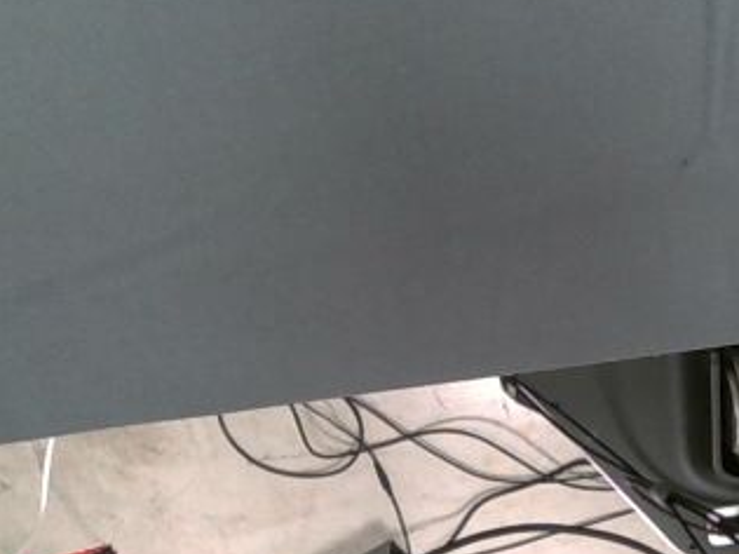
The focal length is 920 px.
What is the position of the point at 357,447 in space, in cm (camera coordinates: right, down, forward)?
(-1.5, 24.1, 129.3)

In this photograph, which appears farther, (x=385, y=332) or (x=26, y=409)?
(x=26, y=409)

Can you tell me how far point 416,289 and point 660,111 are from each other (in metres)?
0.093

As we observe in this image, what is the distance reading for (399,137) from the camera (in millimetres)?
277

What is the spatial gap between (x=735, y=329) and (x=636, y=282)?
0.039 metres

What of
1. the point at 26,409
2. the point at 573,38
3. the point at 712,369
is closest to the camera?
the point at 573,38

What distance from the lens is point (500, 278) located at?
11.56 inches

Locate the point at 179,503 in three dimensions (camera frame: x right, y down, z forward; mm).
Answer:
(-276, 335, 1368)

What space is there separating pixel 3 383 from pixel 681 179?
0.233 meters

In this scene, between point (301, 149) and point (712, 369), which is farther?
point (712, 369)

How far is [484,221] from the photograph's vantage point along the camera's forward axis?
286 millimetres

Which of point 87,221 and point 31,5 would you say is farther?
point 87,221

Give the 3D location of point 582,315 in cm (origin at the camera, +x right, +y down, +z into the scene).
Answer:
(7.1, 1.3, 29.7)

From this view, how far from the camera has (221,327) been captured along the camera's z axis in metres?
0.310

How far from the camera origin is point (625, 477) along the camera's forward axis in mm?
918

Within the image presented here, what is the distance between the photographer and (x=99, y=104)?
28.0 centimetres

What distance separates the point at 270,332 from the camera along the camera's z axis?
0.309 metres

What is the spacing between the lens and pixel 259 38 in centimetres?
26.8

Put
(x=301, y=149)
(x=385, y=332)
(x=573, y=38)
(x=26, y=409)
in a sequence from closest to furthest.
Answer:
(x=573, y=38) → (x=301, y=149) → (x=385, y=332) → (x=26, y=409)

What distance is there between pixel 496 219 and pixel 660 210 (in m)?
0.051

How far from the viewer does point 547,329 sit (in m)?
0.300

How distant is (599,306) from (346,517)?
3.663 ft

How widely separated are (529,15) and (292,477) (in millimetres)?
1139
